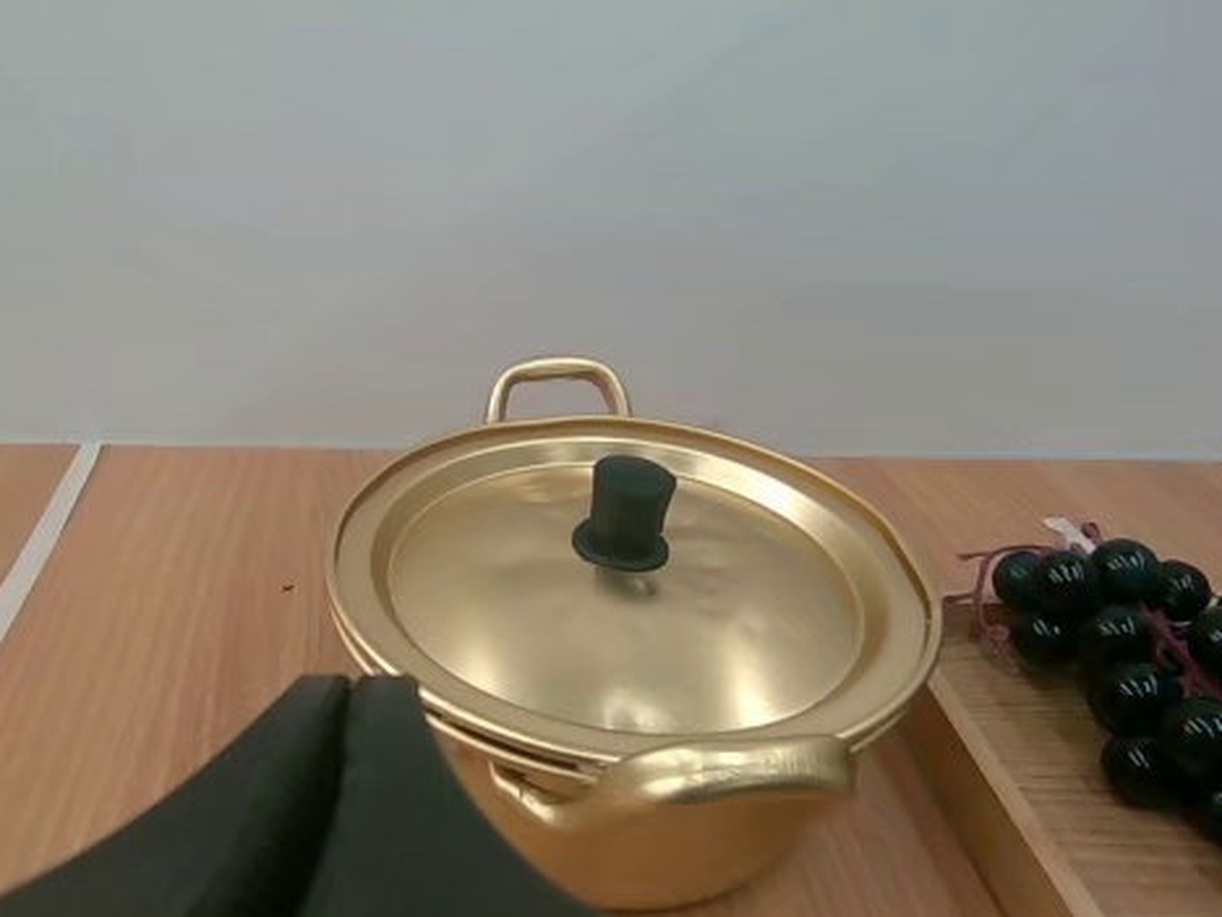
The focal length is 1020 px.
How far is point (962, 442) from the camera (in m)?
0.510
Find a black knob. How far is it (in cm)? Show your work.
Location: (617, 536)
Endpoints: (617, 567), (630, 456)
Apparent span = √((630 - 617)² + (567 - 456)²) = 112 px
True span ≈ 3.1 cm
Distance = focal length × true span / apparent span = 1020 × 3.1 / 112 = 28.2 cm
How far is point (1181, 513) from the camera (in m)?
0.474
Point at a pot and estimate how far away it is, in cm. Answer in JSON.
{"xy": [659, 628], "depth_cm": 25.9}
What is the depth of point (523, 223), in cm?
44.6
